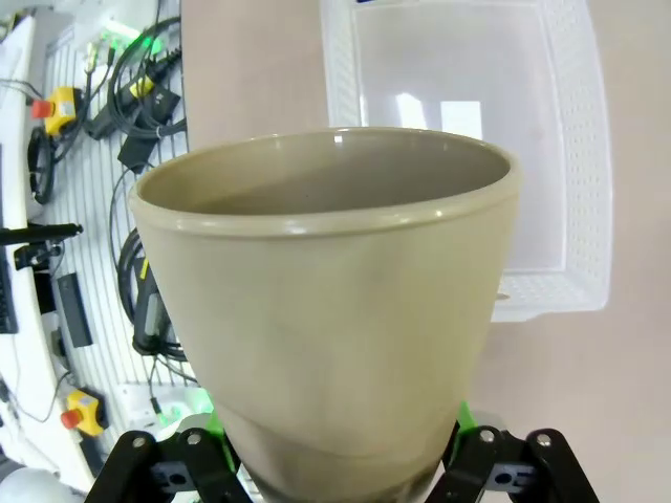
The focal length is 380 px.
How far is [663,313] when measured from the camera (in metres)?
0.284

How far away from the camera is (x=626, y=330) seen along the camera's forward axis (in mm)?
297

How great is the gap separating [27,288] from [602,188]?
37.74 inches

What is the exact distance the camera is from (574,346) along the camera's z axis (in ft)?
1.028

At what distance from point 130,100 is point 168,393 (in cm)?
50.8

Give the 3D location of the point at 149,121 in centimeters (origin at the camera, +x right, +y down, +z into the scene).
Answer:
(-30.3, -23.1, 52.9)

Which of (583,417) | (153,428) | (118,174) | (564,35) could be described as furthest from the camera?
(118,174)

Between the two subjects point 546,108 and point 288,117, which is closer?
point 546,108

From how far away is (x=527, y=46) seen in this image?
0.291 m

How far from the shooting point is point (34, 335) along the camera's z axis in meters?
0.621

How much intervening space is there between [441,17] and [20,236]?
1.983 ft

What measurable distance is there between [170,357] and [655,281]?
69.1cm

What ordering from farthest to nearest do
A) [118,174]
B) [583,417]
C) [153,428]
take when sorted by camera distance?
[118,174]
[153,428]
[583,417]

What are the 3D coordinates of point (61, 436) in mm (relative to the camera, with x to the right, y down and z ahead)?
(-635, 395, 643)

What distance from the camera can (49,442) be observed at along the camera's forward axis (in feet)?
2.174

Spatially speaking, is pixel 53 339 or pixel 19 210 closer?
pixel 19 210

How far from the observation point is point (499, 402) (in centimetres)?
33.6

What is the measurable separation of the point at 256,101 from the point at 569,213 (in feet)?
1.072

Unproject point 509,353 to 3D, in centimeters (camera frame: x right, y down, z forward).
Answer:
(16.3, 8.5, 33.0)

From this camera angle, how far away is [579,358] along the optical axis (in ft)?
1.026

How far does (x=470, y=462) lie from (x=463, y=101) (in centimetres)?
31.8

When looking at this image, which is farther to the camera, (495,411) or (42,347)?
(42,347)

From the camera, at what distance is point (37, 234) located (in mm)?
441
